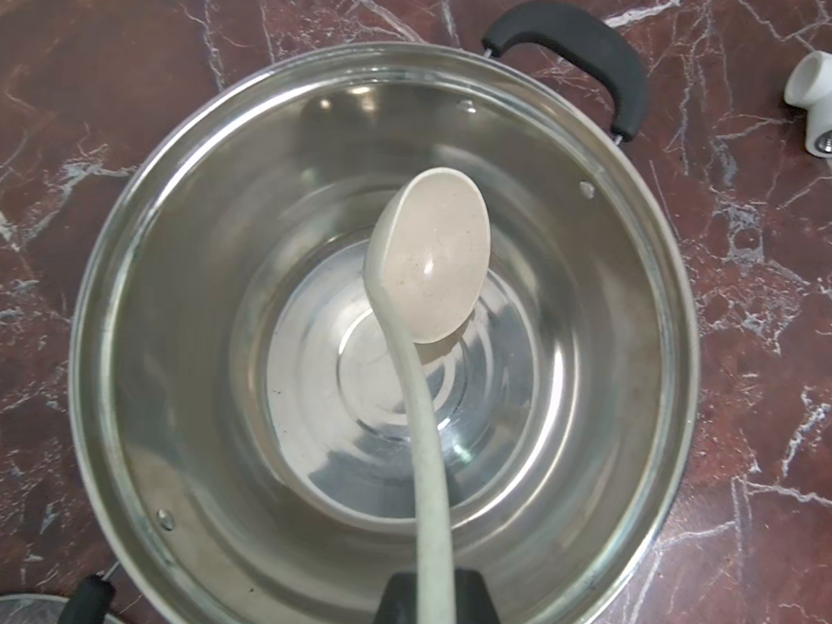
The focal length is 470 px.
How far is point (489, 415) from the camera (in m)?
0.307
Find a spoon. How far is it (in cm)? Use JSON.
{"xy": [427, 260], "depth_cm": 25.6}
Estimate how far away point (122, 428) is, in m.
0.196
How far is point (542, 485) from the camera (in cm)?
26.6
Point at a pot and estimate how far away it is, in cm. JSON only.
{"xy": [240, 422], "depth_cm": 26.1}
